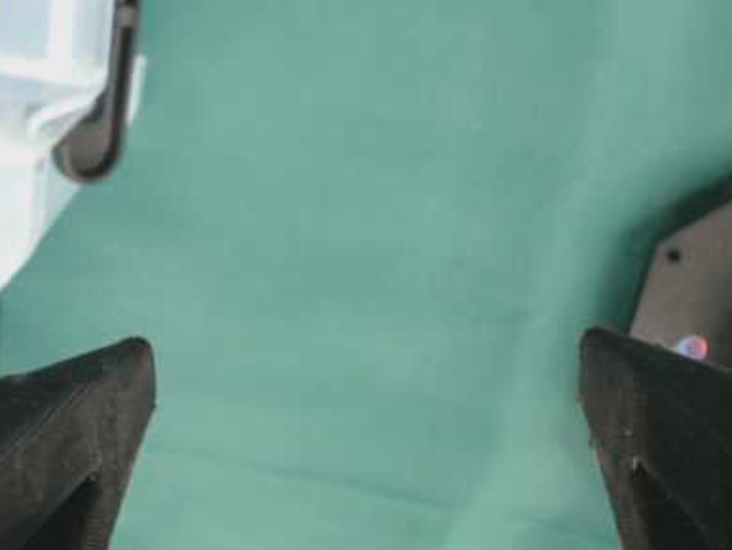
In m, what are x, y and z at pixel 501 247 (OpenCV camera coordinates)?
(0.050, -0.010, 0.458)

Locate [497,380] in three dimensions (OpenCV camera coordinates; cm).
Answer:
(5.1, 4.1, 47.5)

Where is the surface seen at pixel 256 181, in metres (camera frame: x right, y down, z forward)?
(-0.040, -0.034, 0.452)

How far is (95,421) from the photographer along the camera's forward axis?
140 millimetres

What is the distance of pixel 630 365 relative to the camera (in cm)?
13.9

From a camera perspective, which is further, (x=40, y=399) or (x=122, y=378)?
(x=122, y=378)

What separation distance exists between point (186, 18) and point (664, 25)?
16.6 cm

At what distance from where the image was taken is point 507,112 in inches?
17.40

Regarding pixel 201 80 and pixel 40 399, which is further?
pixel 201 80

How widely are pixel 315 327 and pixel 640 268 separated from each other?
0.124m

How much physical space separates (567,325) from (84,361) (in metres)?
0.341

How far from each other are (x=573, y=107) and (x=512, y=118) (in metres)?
0.022

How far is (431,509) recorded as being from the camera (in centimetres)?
49.4

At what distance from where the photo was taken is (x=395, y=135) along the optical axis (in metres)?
0.446

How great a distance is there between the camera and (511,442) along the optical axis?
48.4 cm

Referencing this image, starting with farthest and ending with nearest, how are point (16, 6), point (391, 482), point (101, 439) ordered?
1. point (391, 482)
2. point (16, 6)
3. point (101, 439)

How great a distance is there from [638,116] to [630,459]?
31.5cm

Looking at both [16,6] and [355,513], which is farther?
[355,513]

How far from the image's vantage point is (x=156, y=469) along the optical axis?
19.34 inches

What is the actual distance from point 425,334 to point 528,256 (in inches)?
1.93

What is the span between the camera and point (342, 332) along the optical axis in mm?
470

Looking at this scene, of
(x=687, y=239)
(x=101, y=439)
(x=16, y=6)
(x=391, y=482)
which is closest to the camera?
(x=101, y=439)

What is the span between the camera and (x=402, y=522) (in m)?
0.496
